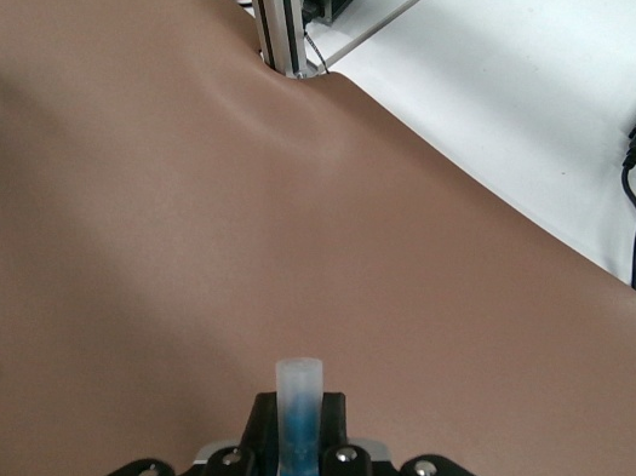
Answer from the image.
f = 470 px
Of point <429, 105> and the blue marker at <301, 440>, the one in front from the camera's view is the blue marker at <301, 440>.
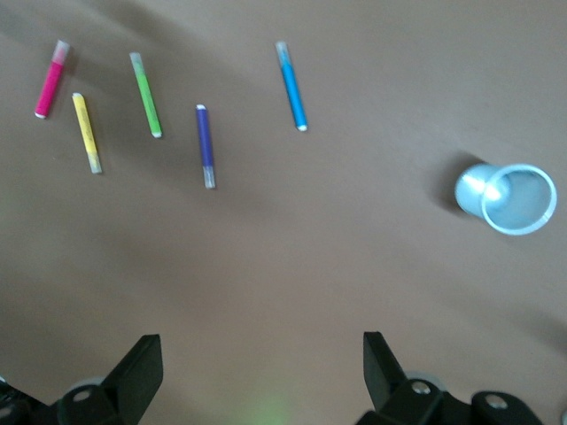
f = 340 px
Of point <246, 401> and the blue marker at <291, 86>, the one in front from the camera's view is the blue marker at <291, 86>.
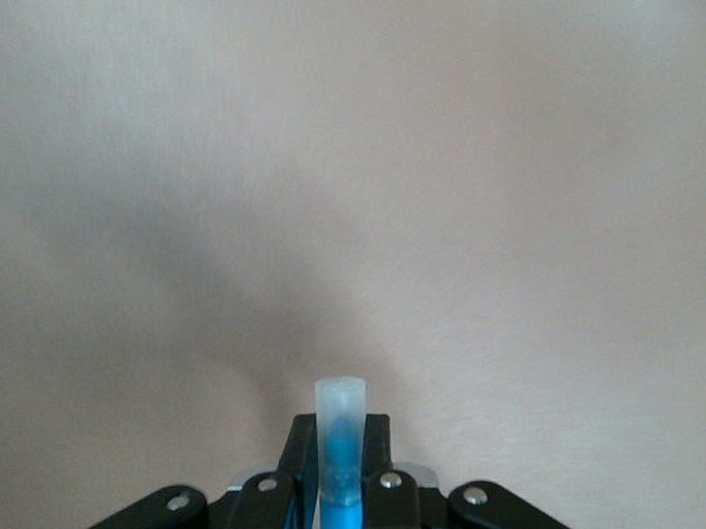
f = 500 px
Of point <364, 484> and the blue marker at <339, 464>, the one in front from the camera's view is point <364, 484>.
